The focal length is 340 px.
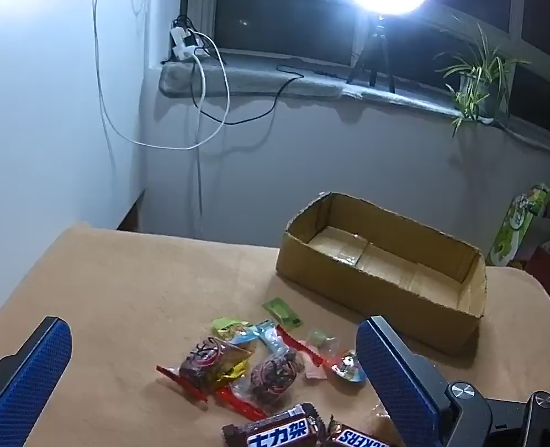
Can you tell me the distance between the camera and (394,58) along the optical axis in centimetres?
139.1

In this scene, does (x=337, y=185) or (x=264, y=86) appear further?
(x=337, y=185)

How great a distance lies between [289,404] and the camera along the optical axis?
0.27 meters

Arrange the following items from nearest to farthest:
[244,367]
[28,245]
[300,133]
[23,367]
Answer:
[23,367] < [244,367] < [28,245] < [300,133]

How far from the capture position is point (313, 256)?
14.74 inches

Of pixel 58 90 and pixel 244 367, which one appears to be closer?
pixel 244 367

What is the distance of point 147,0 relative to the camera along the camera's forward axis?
0.60 metres

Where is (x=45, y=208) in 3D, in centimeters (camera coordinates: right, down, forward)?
(-30.0, -1.9, 37.2)

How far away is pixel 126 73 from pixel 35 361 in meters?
0.66

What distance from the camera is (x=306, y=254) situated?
0.38 metres

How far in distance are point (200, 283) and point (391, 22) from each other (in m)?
1.48

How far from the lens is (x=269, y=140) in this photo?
2.605 ft

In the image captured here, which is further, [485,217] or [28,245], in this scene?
[485,217]

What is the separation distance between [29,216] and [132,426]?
0.28 meters

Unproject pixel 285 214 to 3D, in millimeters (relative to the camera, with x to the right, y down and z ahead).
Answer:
(28, -24, 891)

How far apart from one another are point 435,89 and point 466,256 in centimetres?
134.6

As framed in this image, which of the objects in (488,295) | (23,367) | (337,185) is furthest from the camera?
(337,185)

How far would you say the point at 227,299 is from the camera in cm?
37.0

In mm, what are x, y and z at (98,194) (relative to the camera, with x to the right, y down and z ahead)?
(-315, -53, 550)

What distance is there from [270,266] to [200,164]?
468 mm

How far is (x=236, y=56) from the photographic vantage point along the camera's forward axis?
51.76 inches

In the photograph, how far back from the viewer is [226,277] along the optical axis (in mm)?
401
